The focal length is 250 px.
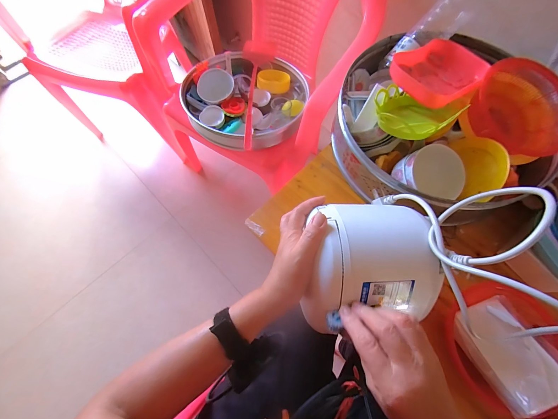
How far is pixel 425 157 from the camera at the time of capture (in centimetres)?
40.7

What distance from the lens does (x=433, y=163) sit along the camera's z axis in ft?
1.341

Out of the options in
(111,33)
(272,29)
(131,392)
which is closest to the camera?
(131,392)

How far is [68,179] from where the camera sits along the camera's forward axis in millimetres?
1161

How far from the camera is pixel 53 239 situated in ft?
3.585

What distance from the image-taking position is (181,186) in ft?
3.692

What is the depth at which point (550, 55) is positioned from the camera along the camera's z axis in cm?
48.7

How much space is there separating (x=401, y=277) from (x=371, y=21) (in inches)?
23.11

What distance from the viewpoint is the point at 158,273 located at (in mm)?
1003

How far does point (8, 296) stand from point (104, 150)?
2.246 feet

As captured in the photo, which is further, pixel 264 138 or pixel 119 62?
pixel 119 62

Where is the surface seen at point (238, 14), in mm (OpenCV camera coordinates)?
(-187, -905, 1174)

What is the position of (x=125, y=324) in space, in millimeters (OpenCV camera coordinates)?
(-565, 424, 931)

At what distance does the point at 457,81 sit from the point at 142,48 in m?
0.755

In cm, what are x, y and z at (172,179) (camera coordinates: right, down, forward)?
(-47.9, -13.4, 113.9)

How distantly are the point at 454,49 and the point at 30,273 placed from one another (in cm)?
155.6

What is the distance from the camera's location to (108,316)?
3.048ft

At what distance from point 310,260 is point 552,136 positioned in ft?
1.685

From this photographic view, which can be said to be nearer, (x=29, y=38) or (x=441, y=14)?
(x=441, y=14)

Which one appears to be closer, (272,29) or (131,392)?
(131,392)

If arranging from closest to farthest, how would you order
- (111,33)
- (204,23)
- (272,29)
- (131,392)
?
(131,392)
(272,29)
(111,33)
(204,23)

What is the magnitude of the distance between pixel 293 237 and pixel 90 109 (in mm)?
1271

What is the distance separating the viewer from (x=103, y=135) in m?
1.204
